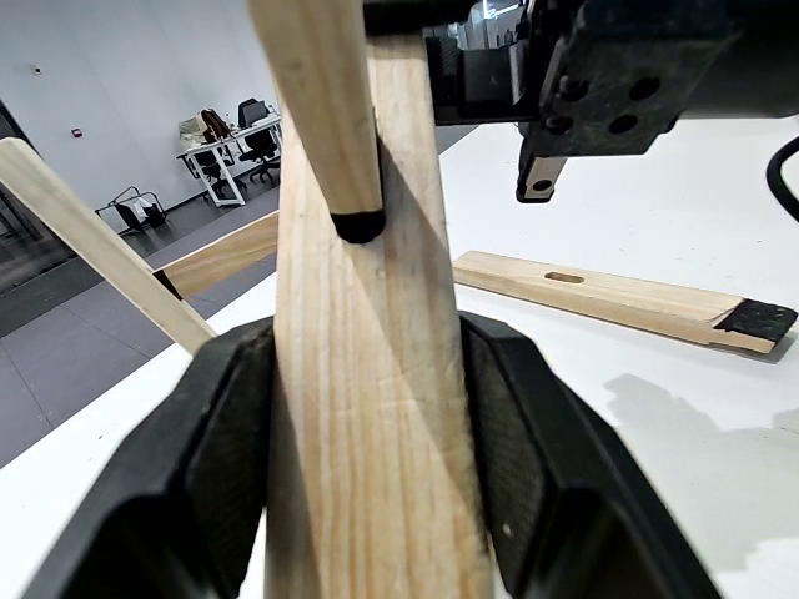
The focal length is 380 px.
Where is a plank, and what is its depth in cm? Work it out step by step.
Pixel: (159, 302)
Opposite edges: (85, 260), (113, 232)
Size in the image = sqrt((113 - 85)^2 + (260 - 232)^2) = 40 px
Real size ≈ 2.3 cm
Distance = focal length * real size / size in the image = 380 * 2.3 / 40 = 21.8 cm
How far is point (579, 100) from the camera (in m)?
0.098
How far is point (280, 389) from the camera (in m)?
0.079
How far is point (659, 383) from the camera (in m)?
0.237
